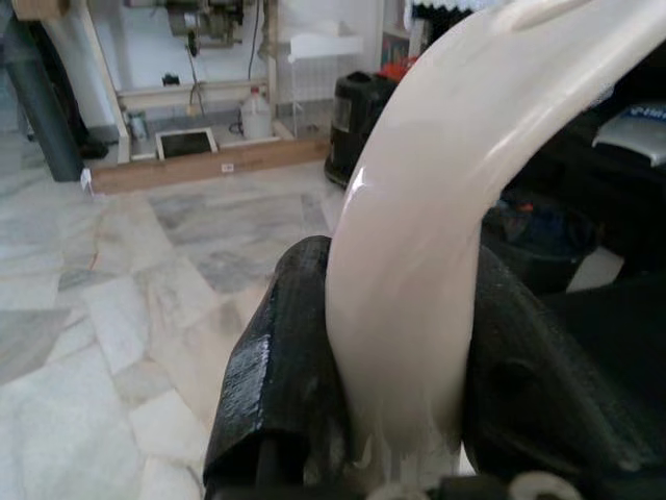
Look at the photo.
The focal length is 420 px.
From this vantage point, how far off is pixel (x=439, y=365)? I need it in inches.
Estimated at 2.4 inches.
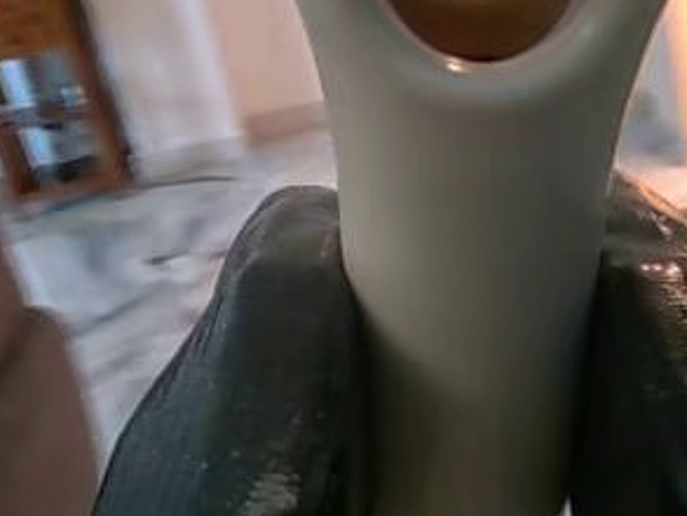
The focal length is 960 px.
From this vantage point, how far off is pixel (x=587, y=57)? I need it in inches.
Estimated at 2.4 inches.
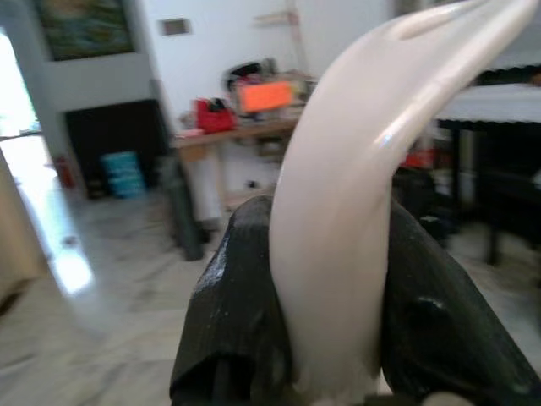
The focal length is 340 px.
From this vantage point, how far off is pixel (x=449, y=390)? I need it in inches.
Estimated at 2.5 inches.
